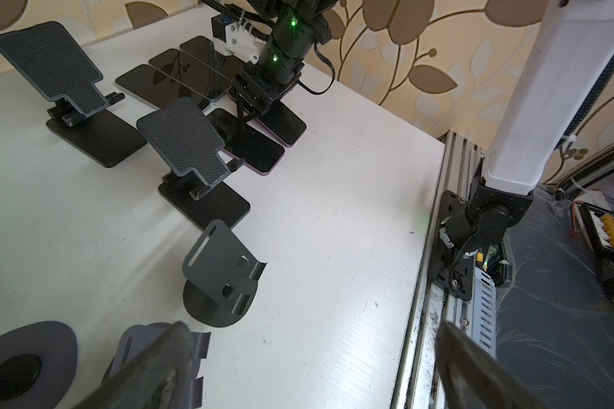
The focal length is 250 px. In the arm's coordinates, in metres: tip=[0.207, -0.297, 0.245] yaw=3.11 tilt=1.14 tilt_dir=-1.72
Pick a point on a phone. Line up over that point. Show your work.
Phone: at (249, 144)
Going straight down, the gripper lands at: (259, 380)
Gap right in the image ≈ -0.058 m
Gap up in the image ≈ 0.313 m
Image right, in the arm's axes = (cos(yaw), sin(yaw)) = (cos(3.11), sin(3.11)) = (-1.000, 0.032)
Image up, in the arm's axes = (-sin(yaw), cos(yaw)) = (-0.032, -1.000)
Move = gap right × image right + gap up × image up = -0.058 × (-1.000, 0.032) + 0.313 × (-0.032, -1.000) = (0.048, -0.315) m
New position = tip + move = (0.207, -0.297) + (0.048, -0.315) = (0.255, -0.612) m
Distance to move = √(0.048² + (-0.315)²) = 0.319 m
Lined up before the move (within 0.02 m)? 0.319 ≥ 0.02, so no
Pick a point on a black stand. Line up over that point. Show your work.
Black stand: at (100, 134)
Going straight down, the gripper lands at: (259, 380)
Gap right in the image ≈ -0.269 m
Gap up in the image ≈ 0.278 m
Image right, in the arm's axes = (cos(yaw), sin(yaw)) = (cos(3.11), sin(3.11)) = (-1.000, 0.032)
Image up, in the arm's axes = (-sin(yaw), cos(yaw)) = (-0.032, -1.000)
Move = gap right × image right + gap up × image up = -0.269 × (-1.000, 0.032) + 0.278 × (-0.032, -1.000) = (0.260, -0.287) m
New position = tip + move = (0.207, -0.297) + (0.260, -0.287) = (0.467, -0.584) m
Distance to move = √(0.260² + (-0.287)²) = 0.387 m
Lined up before the move (within 0.02 m)? 0.387 ≥ 0.02, so no
